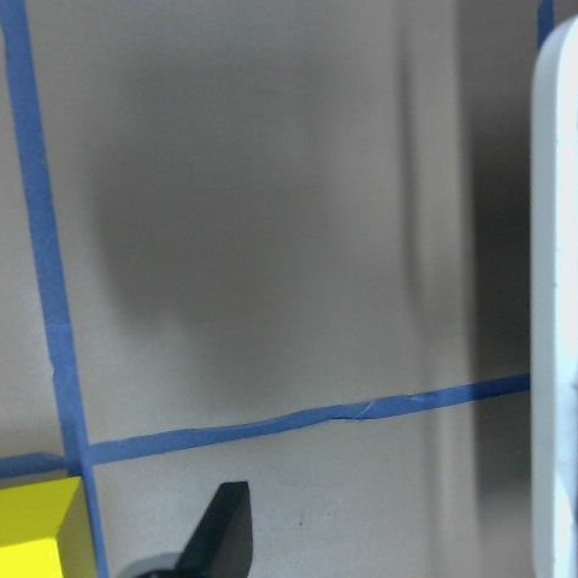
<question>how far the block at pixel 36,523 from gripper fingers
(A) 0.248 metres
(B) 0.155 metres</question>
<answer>(B) 0.155 metres</answer>
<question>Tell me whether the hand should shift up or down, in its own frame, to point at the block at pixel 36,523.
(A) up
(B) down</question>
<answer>(B) down</answer>
